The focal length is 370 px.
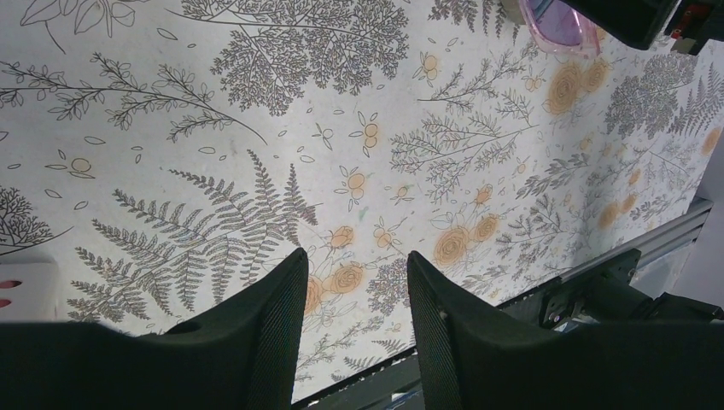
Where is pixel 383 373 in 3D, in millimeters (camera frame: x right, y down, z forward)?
(20, 166, 367)

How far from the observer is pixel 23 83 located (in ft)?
0.515

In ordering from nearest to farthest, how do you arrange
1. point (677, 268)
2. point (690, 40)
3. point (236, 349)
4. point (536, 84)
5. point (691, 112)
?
point (236, 349) < point (690, 40) < point (536, 84) < point (691, 112) < point (677, 268)

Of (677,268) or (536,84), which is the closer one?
(536,84)

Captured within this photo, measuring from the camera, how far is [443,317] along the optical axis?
82 mm

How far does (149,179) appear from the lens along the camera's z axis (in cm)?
19.6

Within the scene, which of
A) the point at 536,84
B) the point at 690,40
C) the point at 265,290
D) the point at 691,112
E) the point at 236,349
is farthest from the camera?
the point at 691,112

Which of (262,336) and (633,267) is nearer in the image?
(262,336)

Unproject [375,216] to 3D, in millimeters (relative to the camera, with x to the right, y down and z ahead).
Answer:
(9, 6, 280)

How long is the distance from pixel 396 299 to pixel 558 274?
0.829 feet

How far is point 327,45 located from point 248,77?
0.050 m

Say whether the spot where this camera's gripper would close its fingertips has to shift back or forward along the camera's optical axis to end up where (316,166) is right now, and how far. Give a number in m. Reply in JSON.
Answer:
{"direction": "forward", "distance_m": 0.090}

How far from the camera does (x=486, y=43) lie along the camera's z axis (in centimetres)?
26.3

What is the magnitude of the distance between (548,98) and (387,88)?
0.547 feet

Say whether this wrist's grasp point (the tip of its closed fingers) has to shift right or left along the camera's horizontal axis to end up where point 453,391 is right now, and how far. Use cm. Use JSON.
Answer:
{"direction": "right", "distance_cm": 2.0}

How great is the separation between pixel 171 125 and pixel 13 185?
0.243 feet

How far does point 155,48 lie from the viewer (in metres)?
0.174

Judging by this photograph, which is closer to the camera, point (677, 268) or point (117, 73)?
point (117, 73)

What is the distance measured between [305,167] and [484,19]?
0.534ft

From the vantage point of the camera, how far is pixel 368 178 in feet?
0.862

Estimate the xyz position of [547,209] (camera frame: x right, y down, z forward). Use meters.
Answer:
(0.195, 0.001, 0.388)

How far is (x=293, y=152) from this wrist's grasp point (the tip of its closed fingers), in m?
0.104

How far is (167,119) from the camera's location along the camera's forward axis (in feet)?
0.618

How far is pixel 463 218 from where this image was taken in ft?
1.080

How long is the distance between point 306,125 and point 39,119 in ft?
0.419

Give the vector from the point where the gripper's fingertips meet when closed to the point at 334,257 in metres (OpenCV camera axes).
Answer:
(-0.020, 0.018, 0.128)

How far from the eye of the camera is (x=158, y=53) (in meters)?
0.175
